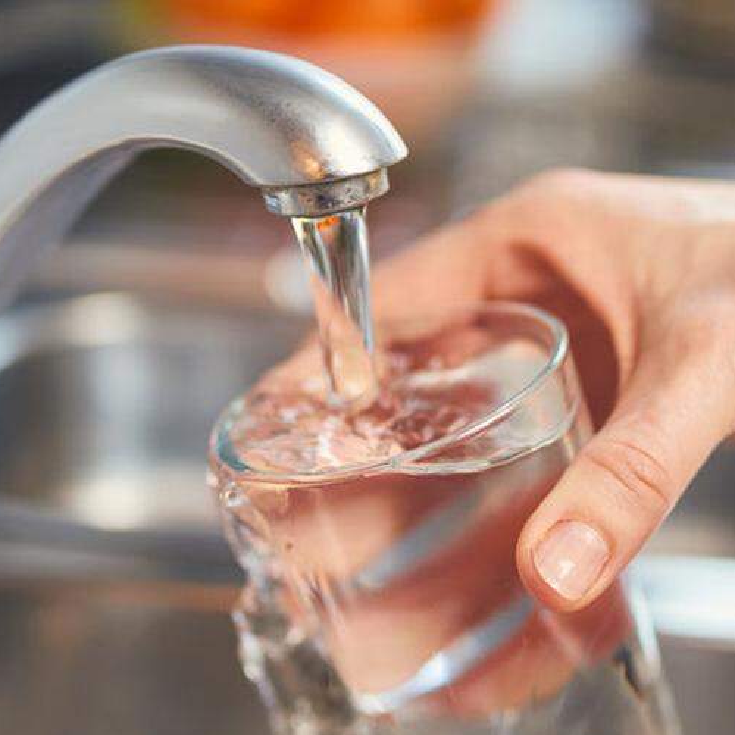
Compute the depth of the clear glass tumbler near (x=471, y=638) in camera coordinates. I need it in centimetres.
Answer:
Approximately 54.6 cm
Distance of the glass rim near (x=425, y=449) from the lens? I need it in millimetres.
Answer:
Approximately 517 mm
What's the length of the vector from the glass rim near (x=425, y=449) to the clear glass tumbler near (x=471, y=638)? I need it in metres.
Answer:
Approximately 0.049 m
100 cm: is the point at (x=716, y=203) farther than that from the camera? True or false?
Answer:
False
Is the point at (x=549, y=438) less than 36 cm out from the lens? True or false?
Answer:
False
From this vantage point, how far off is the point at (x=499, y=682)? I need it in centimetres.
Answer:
Approximately 54.9 cm
